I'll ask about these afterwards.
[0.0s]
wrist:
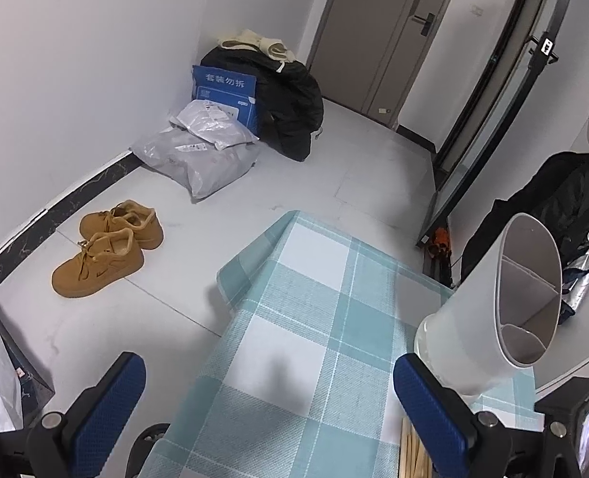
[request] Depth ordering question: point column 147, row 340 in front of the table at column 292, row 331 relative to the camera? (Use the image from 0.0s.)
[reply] No.
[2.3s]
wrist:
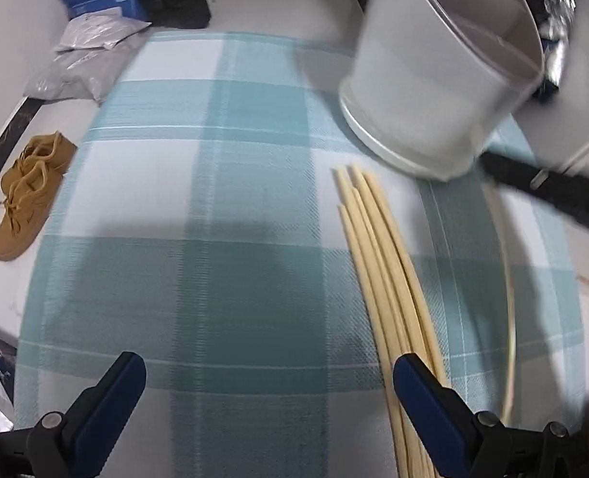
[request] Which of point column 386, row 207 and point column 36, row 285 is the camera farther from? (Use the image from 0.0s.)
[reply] Point column 386, row 207 lies farther out.
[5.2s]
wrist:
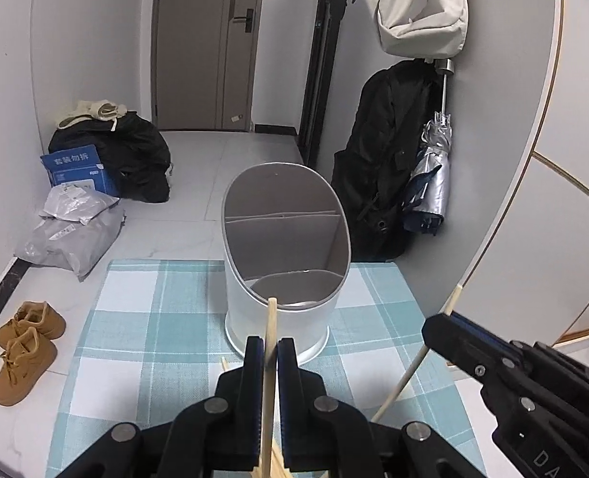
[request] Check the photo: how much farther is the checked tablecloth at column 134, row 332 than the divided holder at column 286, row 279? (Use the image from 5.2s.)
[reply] 4.6 cm farther.
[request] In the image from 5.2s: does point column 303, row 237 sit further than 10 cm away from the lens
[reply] Yes.
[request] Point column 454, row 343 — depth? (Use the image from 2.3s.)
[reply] Around 14.7 cm.
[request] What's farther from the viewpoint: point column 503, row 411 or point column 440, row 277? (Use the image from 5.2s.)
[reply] My answer is point column 440, row 277.
